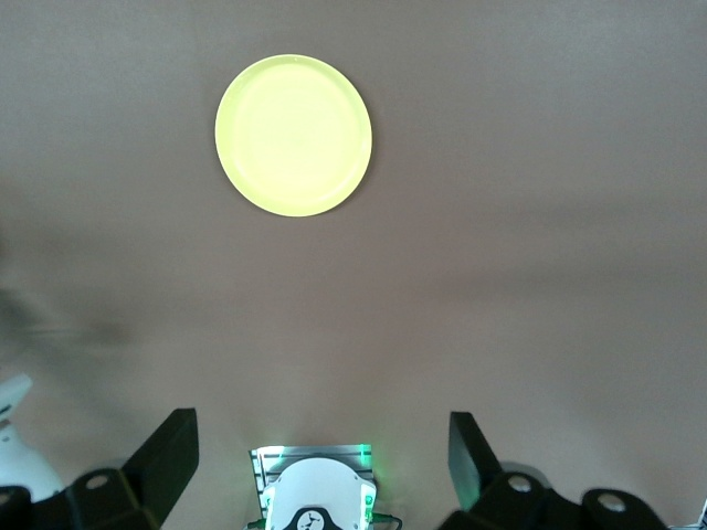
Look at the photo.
[request] I'd like the distance from the camera to point 431,343.
[reply] 61.9 cm.
[request] distance point 584,423 and point 646,457
[reply] 13.4 cm.
[request] What's the range from the camera to point 570,179?
[reply] 53.7 cm.
